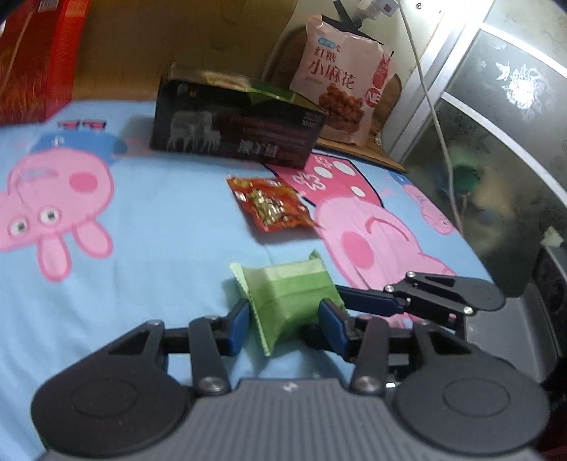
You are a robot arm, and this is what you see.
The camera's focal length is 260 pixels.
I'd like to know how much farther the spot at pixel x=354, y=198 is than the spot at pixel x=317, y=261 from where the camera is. The front-to-back separation from the spot at pixel x=317, y=261 back to the spot at pixel x=354, y=198 is 162 mm.
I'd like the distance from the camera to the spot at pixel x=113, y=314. The distance from the camera to the spot at pixel x=113, y=314 comes out to 122 mm.
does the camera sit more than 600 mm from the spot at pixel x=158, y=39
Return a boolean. false
